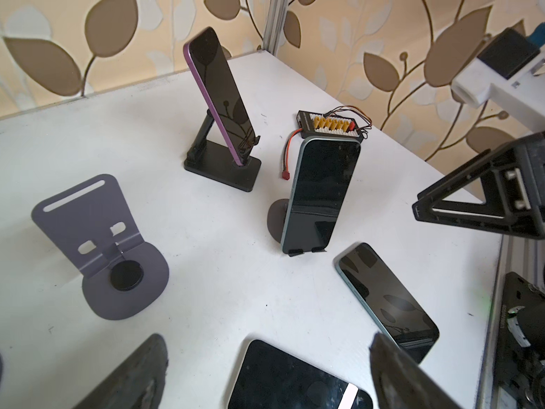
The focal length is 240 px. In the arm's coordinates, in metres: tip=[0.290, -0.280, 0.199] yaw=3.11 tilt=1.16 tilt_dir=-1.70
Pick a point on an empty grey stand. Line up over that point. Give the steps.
Empty grey stand: pixel (108, 234)
Going straight down, the gripper lands at: (227, 392)
Offset right in the image ≈ -0.130 m
Offset up in the image ≈ 0.109 m
Image right, in the arm's axes = (cos(yaw), sin(yaw)) = (cos(3.11), sin(3.11)) = (-1.000, 0.032)
Image up, in the arm's axes = (-sin(yaw), cos(yaw)) = (-0.032, -1.000)
Move = offset right × image right + offset up × image up = -0.130 × (-1.000, 0.032) + 0.109 × (-0.032, -1.000) = (0.127, -0.113) m
Goal = tip + move = (0.290, -0.280) + (0.127, -0.113) = (0.417, -0.393) m
Length of the move = √(0.127² + (-0.113)²) = 0.170 m
Lined up already (within 0.02 m)? 0.170 ≥ 0.02, so no
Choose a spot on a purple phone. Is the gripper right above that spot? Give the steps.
Purple phone: pixel (221, 92)
Going straight down, the gripper lands at: (227, 392)
Offset right in the image ≈ -0.048 m
Offset up in the image ≈ 0.273 m
Image right, in the arm's axes = (cos(yaw), sin(yaw)) = (cos(3.11), sin(3.11)) = (-1.000, 0.032)
Image up, in the arm's axes = (-sin(yaw), cos(yaw)) = (-0.032, -1.000)
Move = offset right × image right + offset up × image up = -0.048 × (-1.000, 0.032) + 0.273 × (-0.032, -1.000) = (0.039, -0.275) m
Goal = tip + move = (0.290, -0.280) + (0.039, -0.275) = (0.329, -0.555) m
Length of the move = √(0.039² + (-0.275)²) = 0.278 m
Lined up (within 0.02 m)? 0.278 ≥ 0.02, so no
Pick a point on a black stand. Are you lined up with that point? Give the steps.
Black stand: pixel (224, 165)
Going straight down, the gripper lands at: (227, 392)
Offset right in the image ≈ -0.035 m
Offset up in the image ≈ 0.283 m
Image right, in the arm's axes = (cos(yaw), sin(yaw)) = (cos(3.11), sin(3.11)) = (-1.000, 0.032)
Image up, in the arm's axes = (-sin(yaw), cos(yaw)) = (-0.032, -1.000)
Move = offset right × image right + offset up × image up = -0.035 × (-1.000, 0.032) + 0.283 × (-0.032, -1.000) = (0.026, -0.284) m
Goal = tip + move = (0.290, -0.280) + (0.026, -0.284) = (0.316, -0.564) m
Length of the move = √(0.026² + (-0.284)²) = 0.285 m
Lined up (within 0.02 m)? 0.285 ≥ 0.02, so no
